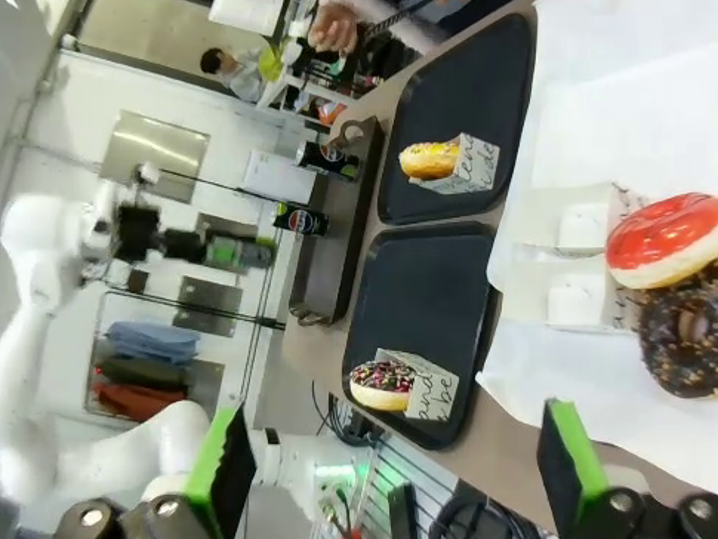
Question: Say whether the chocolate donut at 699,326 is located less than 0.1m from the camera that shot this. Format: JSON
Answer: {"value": false}

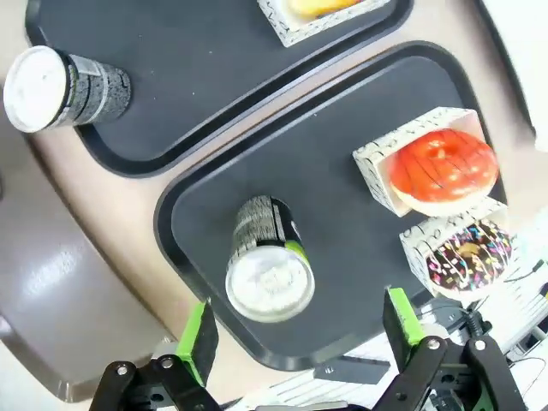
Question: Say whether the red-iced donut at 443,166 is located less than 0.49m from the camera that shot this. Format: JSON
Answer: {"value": true}

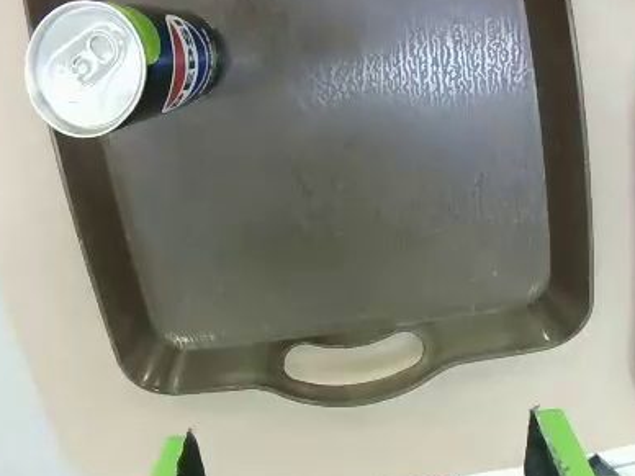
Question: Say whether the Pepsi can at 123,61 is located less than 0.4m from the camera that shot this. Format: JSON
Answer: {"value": true}

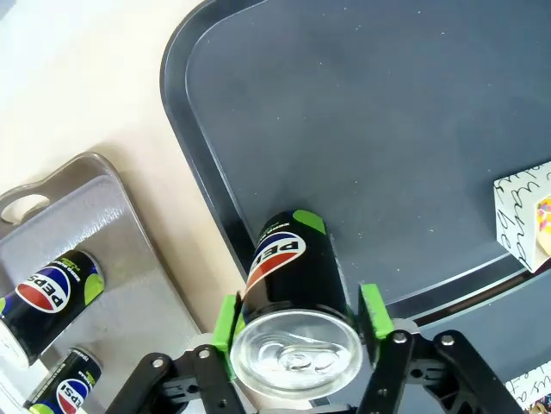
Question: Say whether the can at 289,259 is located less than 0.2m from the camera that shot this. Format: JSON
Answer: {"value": true}

